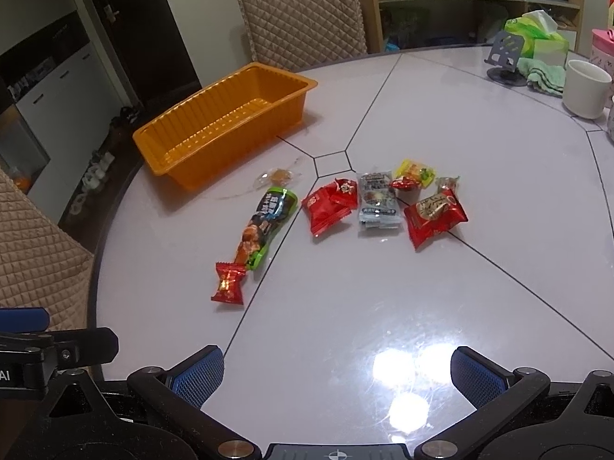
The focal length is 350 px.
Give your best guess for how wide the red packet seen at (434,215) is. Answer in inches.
1.5 in
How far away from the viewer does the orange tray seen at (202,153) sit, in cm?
43.4 cm
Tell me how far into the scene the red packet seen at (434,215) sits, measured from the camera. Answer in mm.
335 mm
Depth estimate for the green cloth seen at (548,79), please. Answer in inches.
19.1 in
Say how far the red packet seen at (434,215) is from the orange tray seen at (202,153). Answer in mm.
317 mm
